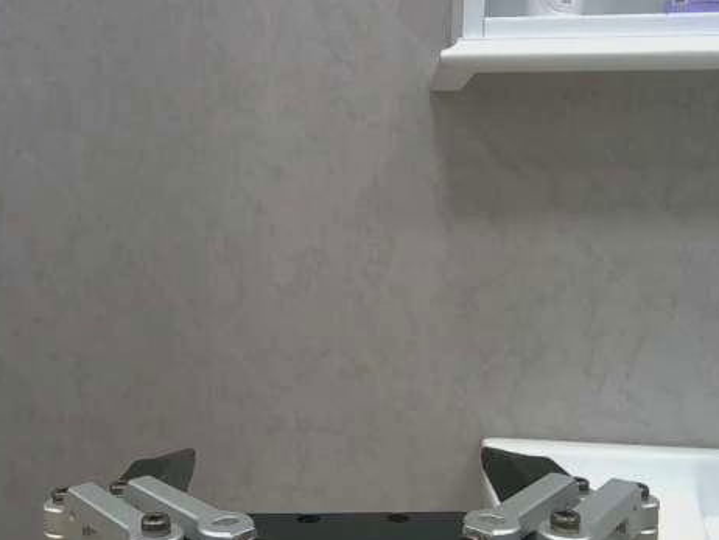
Q1. Nearer to camera: pixel (x=249, y=139), or pixel (x=476, y=21)? Answer in a sentence.
A1. Pixel (x=476, y=21) is closer to the camera.

Q2. How far from the camera would you say pixel (x=262, y=383) is? Tell me briefly.
A2. 26.7 in.

Q3. What's the range from the camera to pixel (x=484, y=108)? Tell me briefly.
A3. About 25.1 in.

Q4. I'd like to know the distance between pixel (x=302, y=206) and pixel (x=249, y=139). Tell me briefly.
A4. Best guess: 3.5 in.

